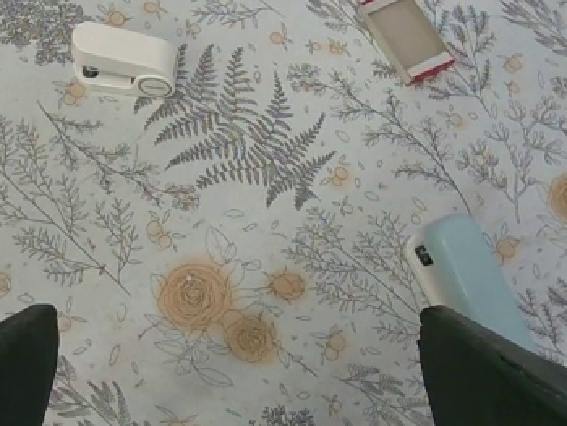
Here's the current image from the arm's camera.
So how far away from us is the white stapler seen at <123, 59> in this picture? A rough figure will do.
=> About 0.38 metres.
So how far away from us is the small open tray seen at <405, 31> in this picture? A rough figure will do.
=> About 0.46 metres.
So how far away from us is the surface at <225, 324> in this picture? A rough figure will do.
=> About 0.37 metres.
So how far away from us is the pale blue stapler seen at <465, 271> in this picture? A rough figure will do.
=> About 0.36 metres.
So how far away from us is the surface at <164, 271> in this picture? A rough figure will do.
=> About 0.37 metres.
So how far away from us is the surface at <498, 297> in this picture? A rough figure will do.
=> About 0.36 metres.
